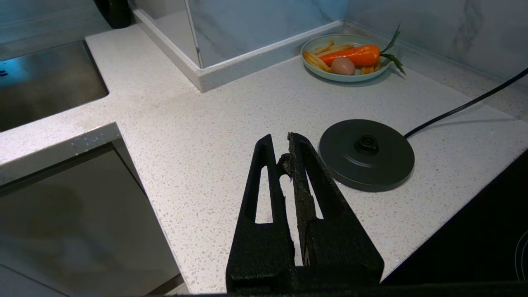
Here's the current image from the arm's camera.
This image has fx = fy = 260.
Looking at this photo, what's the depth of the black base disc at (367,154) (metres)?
0.375
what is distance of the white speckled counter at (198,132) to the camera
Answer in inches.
17.8
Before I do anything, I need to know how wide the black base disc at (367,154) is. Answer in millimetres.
133
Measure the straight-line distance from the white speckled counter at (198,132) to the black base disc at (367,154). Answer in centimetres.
27.5
